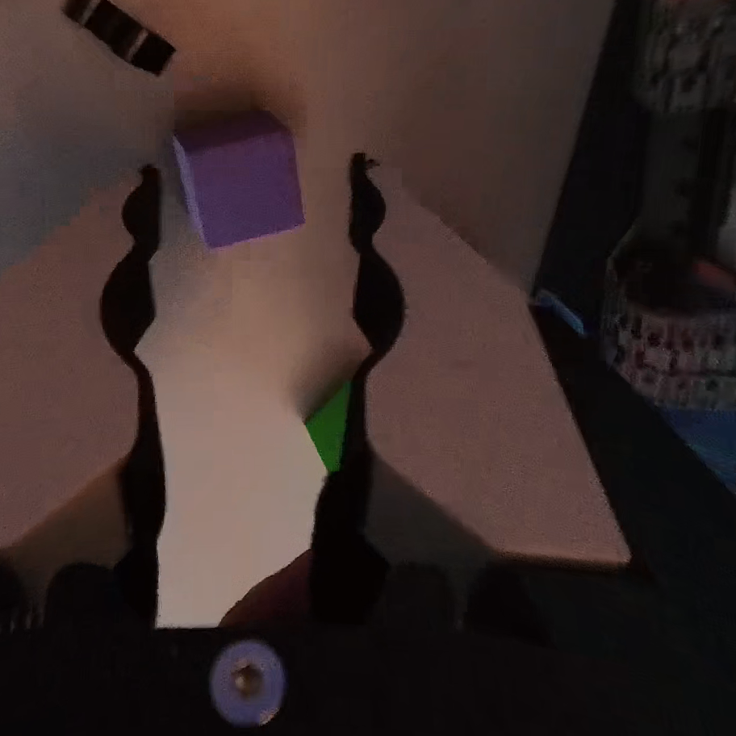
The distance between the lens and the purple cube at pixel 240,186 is 5.6 inches.
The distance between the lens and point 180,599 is 9.6 inches.
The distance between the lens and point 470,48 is 6.8 inches.
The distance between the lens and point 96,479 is 2.7 inches.
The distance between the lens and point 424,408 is 3.2 inches.
